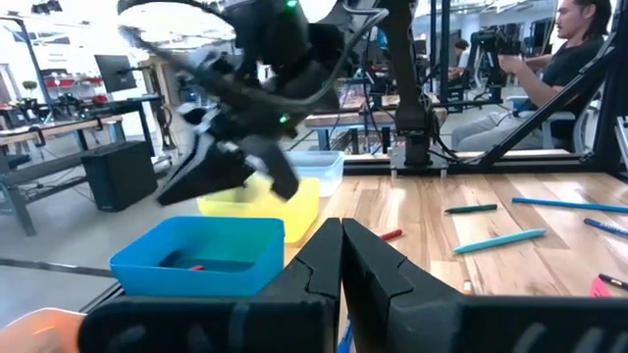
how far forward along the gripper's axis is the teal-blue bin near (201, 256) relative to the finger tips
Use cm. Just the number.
30.7
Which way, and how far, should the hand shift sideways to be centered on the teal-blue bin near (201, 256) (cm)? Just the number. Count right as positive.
-18.2
